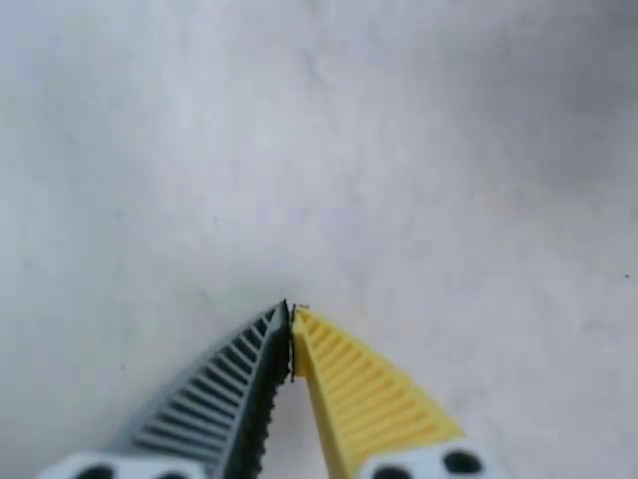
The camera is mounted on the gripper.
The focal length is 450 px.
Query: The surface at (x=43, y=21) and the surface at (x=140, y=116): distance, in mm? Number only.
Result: 53
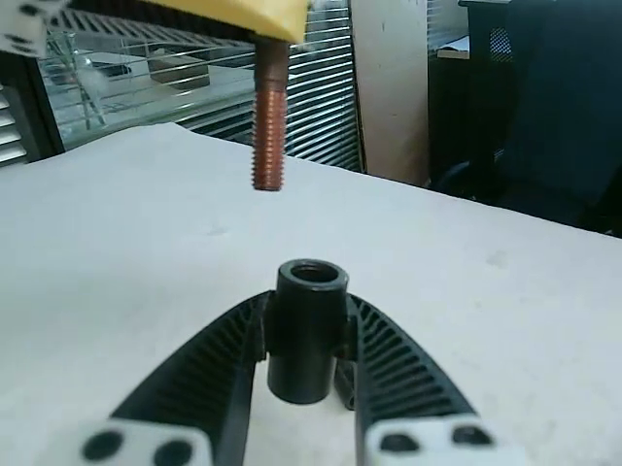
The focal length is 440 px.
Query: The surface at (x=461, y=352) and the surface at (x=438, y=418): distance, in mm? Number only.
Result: 219
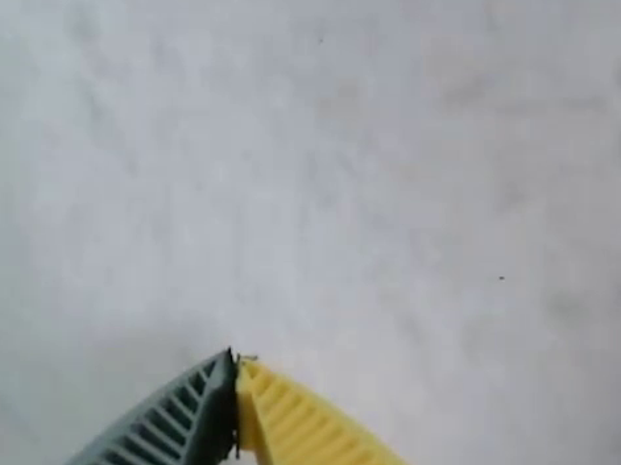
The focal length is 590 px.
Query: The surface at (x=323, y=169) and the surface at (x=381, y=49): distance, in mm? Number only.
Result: 35
